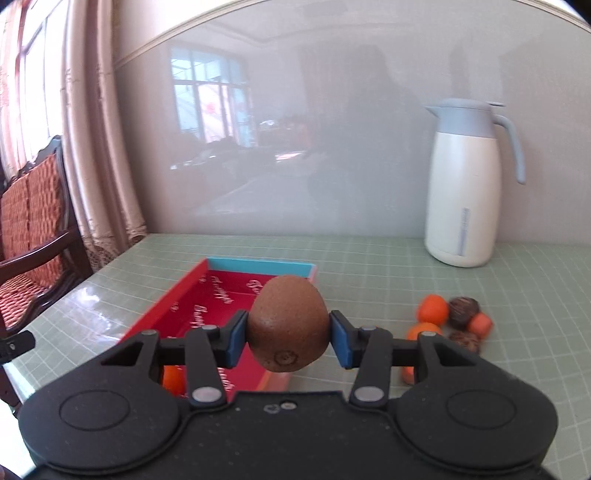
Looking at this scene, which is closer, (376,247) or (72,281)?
(376,247)

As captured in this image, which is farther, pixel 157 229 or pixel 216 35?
pixel 157 229

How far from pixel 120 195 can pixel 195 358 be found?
0.75m

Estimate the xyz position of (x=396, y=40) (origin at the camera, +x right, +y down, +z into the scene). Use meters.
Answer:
(0.196, -0.384, 0.365)

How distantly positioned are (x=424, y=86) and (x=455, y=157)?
0.554ft

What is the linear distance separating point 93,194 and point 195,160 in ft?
1.03

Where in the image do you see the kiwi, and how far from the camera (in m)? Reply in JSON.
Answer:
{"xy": [288, 325], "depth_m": 0.111}

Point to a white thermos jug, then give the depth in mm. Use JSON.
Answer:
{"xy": [461, 192], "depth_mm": 344}

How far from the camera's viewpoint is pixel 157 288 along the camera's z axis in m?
0.44

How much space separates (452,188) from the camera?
0.35 m

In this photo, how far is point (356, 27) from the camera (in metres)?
0.38

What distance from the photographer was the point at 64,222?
0.68 m

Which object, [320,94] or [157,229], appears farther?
[157,229]

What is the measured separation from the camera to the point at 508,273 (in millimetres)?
346

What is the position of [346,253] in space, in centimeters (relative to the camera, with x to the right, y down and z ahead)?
(10.1, 0.4, 48.2)

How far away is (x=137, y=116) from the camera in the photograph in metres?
0.62

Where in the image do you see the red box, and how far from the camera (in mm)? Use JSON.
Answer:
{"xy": [177, 306], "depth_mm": 332}

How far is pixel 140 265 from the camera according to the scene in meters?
0.53

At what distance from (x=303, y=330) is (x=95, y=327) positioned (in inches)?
15.62

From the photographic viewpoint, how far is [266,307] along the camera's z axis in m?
0.12

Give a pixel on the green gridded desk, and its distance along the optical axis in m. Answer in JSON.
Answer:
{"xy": [369, 258], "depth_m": 0.458}
